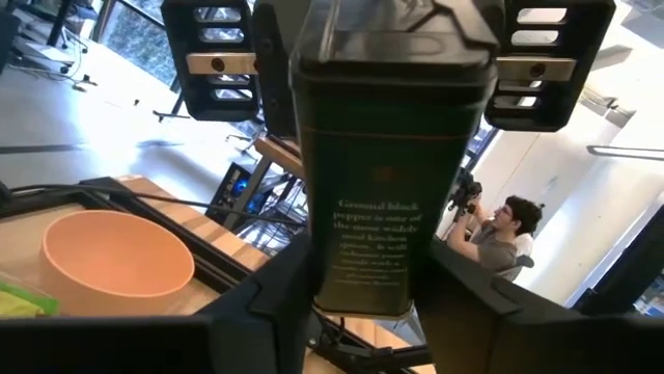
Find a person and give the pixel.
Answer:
(508, 234)

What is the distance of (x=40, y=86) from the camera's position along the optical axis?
2.88m

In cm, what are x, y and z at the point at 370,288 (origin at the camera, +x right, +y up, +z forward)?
(1.0, -2.5, 8.7)

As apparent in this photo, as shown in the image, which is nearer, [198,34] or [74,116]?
[198,34]

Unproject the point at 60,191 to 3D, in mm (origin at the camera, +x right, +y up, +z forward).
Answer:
(-397, -2, 483)

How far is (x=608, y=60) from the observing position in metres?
3.39

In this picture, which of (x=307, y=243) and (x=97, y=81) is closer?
(x=307, y=243)

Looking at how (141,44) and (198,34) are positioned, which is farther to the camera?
(141,44)

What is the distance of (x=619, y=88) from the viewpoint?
3.72m

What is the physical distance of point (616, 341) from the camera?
0.121 ft

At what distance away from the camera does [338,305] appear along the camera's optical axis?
0.09 m

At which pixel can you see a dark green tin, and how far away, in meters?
(379,177), 0.061 meters

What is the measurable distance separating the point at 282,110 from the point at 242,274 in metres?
0.46

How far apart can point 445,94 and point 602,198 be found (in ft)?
15.26

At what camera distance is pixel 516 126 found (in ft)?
0.53

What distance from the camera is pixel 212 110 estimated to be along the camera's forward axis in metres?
0.17

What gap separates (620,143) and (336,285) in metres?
4.92

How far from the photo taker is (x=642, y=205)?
3427 millimetres

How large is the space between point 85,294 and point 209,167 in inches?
129.57
